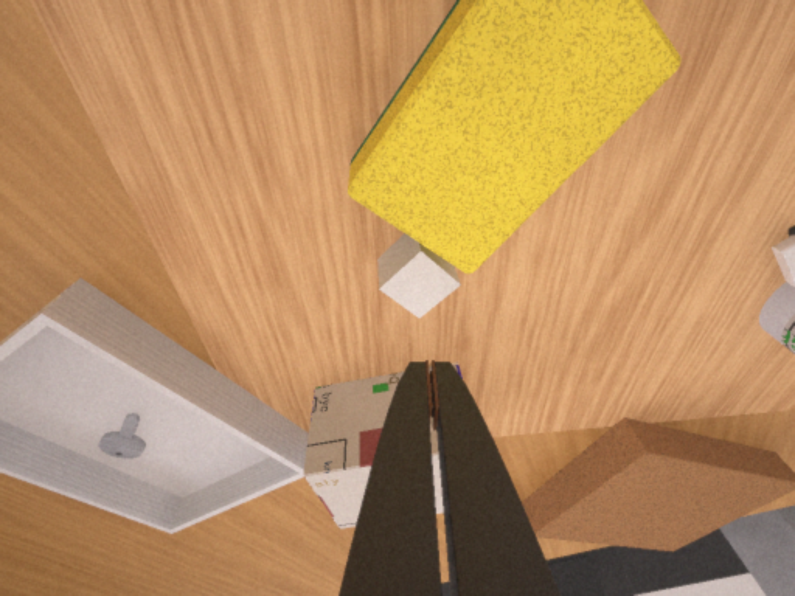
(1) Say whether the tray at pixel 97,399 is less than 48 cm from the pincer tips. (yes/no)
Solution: yes
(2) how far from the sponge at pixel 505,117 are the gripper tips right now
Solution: 8.1 cm.
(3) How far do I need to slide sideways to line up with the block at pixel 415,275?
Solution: It comes to 0.3 cm left.
